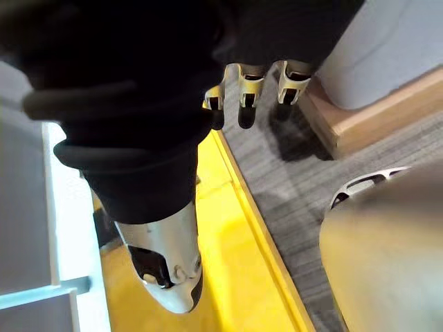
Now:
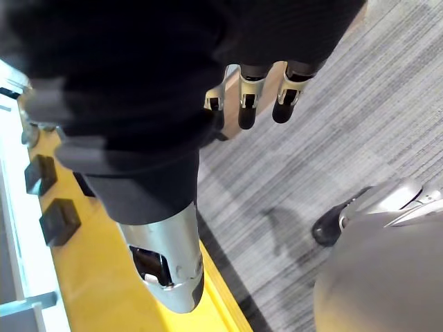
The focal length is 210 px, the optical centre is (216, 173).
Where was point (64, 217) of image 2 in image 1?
hidden
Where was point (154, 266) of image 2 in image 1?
on the gripper
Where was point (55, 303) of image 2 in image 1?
[88, 290]
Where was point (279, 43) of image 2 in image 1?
on the gripper
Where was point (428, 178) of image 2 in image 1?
out of view
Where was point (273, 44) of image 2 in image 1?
on the gripper
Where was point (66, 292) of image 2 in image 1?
[114, 302]
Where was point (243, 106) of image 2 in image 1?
on the gripper
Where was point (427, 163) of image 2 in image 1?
out of view
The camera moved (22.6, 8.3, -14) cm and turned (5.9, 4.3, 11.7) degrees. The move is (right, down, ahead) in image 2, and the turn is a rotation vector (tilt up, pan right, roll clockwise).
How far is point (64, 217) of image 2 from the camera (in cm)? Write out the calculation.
Match in image 1: hidden, so can't triangulate
Depth by eye ≈ 63.4 cm
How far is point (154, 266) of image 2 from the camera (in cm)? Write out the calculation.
Match in image 1: it moves with the camera, so can't triangulate
Depth by eye ≈ 6.4 cm
